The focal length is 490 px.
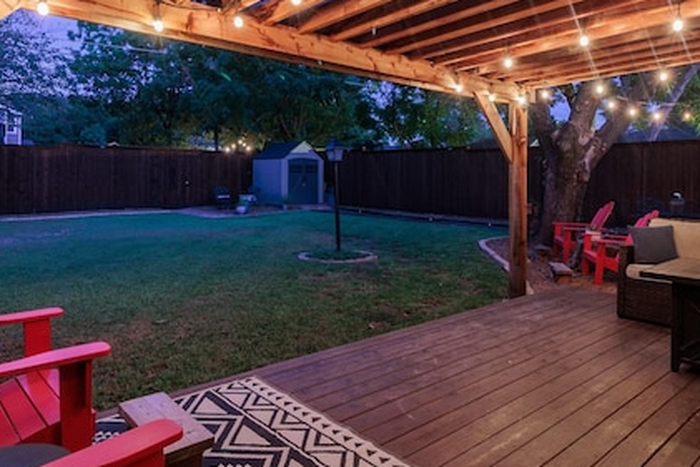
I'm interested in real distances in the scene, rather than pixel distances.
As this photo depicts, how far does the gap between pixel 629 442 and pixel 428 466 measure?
995 mm

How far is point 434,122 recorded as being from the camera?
16.8 m

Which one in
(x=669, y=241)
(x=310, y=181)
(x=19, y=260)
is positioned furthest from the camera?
(x=310, y=181)

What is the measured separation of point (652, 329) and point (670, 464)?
212 cm

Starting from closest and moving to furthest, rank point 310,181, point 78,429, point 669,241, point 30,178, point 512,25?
point 78,429
point 512,25
point 669,241
point 30,178
point 310,181

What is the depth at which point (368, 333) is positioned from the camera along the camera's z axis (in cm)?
420

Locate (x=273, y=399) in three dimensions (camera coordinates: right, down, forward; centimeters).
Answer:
(-43, 93, 288)

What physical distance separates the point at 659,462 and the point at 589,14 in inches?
113

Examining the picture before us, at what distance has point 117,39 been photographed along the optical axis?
18591 millimetres

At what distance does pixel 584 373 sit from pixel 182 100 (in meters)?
19.3

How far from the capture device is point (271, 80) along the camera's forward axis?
1813cm

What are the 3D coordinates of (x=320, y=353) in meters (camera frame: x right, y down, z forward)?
(-0.21, 0.84, 3.58)

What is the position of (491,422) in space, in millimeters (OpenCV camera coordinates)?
(722, 958, 2590)

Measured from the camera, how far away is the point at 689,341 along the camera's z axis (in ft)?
10.5

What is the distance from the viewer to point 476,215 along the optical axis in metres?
12.1

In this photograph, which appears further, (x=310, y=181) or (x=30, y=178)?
(x=310, y=181)

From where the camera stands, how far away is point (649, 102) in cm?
805

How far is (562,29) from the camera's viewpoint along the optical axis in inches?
149

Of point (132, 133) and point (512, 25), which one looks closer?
point (512, 25)

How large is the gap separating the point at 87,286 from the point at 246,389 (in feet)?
11.7

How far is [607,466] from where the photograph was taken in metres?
2.22

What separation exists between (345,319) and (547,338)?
171 centimetres

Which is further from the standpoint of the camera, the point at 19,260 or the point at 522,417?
the point at 19,260
